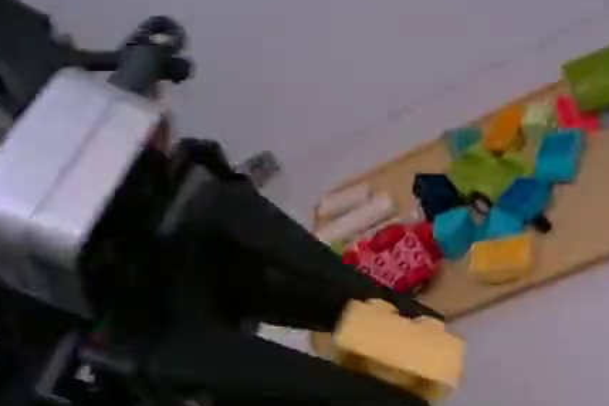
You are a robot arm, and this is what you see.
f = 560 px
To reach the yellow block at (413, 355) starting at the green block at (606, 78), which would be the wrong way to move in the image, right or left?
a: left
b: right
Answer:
b
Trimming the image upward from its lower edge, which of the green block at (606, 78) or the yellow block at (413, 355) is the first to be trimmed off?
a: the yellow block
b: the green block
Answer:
a
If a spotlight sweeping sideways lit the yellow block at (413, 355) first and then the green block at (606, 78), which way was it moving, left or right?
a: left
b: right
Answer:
b
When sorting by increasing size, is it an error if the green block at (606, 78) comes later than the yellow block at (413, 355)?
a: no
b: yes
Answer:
a
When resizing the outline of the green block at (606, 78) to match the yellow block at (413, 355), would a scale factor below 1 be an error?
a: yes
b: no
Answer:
b
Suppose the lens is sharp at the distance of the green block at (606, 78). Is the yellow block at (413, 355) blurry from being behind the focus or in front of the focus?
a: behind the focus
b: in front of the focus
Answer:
b
